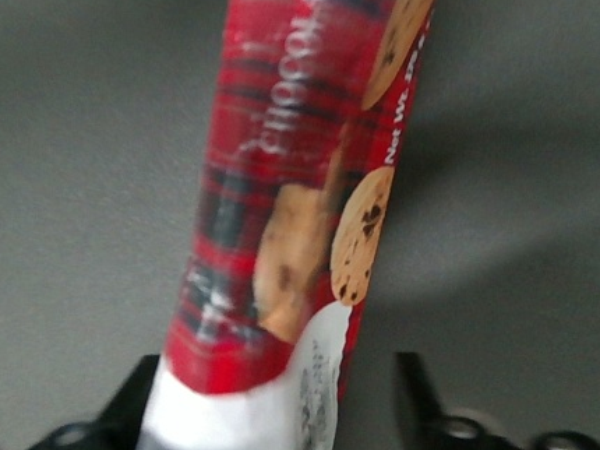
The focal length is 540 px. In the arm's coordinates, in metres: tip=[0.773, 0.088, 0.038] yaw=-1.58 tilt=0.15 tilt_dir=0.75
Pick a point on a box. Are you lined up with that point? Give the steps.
Box: at (314, 118)
Where the gripper would land: (276, 366)
Offset right in the image: about 0.019 m
Offset up in the image: about 0.069 m
Image right, in the arm's axes = (cos(yaw), sin(yaw)) = (cos(-1.58), sin(-1.58)) = (-0.009, -1.000)
Image up, in the arm's axes = (-sin(yaw), cos(yaw)) = (1.000, -0.009)
Move = offset right * image right + offset up * image up = 0.019 * (-0.009, -1.000) + 0.069 * (1.000, -0.009) = (0.069, -0.020) m
Target = tip + move = (0.773, 0.088) + (0.069, -0.020) = (0.842, 0.068) m
Distance to move = sqrt(0.069^2 + (-0.020)^2) = 0.072 m
Lined up (within 0.02 m)? 0.072 >= 0.02, so no
